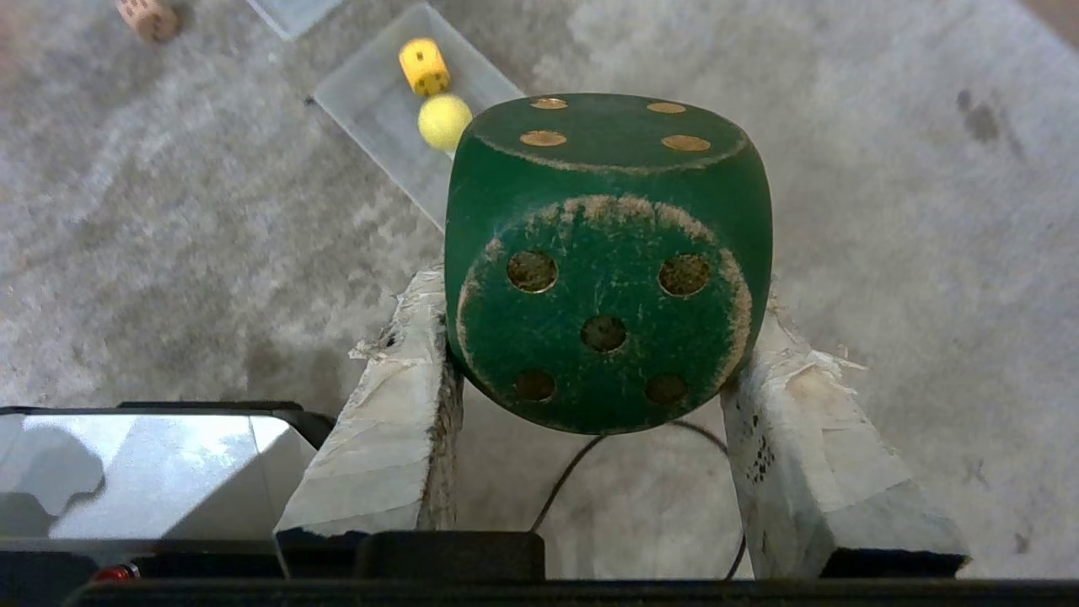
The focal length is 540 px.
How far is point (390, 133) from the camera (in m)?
0.712
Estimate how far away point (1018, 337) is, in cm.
64.6
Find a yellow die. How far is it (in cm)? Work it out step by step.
Location: (425, 70)
Endpoints: (405, 75), (443, 59)
Apparent size = √((443 − 405)² + (75 − 59)²) = 41 px
Actual size ≈ 5.2 cm
Depth = focal length × actual size / apparent size = 540 × 5.2 / 41 = 68.5 cm
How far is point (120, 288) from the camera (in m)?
0.698
